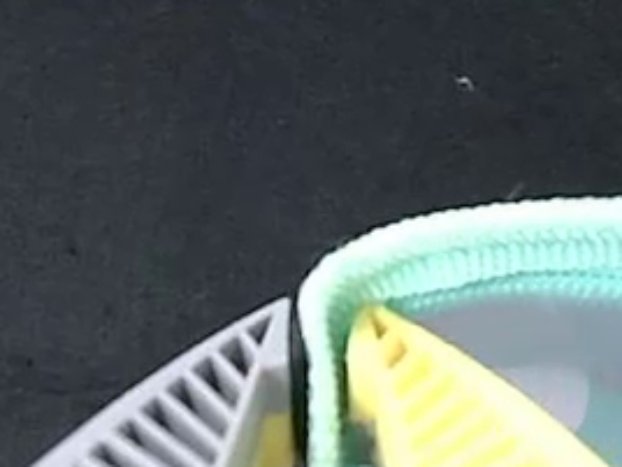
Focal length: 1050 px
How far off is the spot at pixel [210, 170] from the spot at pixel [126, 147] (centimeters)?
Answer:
It's about 2.8 cm.
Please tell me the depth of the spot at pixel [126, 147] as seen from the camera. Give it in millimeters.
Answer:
That's 322 mm.
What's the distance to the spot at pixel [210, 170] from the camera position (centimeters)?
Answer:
Roughly 31.6 cm.
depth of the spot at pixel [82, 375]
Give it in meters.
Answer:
The spot at pixel [82, 375] sits about 0.301 m away.
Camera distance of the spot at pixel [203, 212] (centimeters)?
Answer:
Somewhere near 31.2 cm.
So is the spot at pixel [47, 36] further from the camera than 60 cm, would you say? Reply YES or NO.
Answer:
NO
